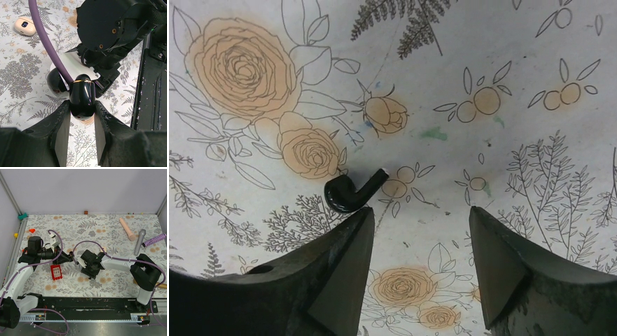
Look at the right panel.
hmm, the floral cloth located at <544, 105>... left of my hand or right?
right
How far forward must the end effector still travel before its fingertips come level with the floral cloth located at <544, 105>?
~1.0 inches
